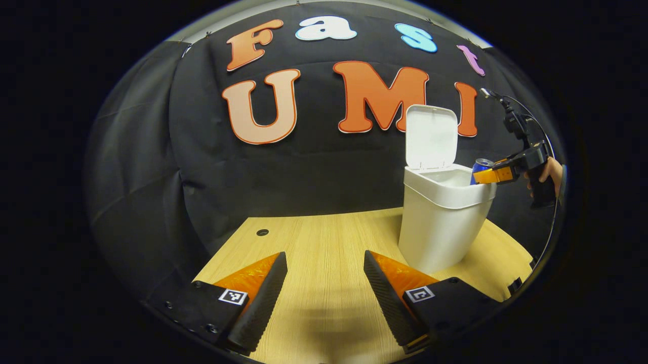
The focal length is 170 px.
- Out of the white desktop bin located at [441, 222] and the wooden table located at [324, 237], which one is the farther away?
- the wooden table
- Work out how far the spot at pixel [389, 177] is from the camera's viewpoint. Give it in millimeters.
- 577 mm
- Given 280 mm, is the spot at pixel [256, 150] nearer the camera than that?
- no
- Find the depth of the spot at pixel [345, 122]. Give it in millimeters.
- 500 mm
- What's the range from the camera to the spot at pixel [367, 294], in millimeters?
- 294 mm
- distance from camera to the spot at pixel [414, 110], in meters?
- 0.341 m
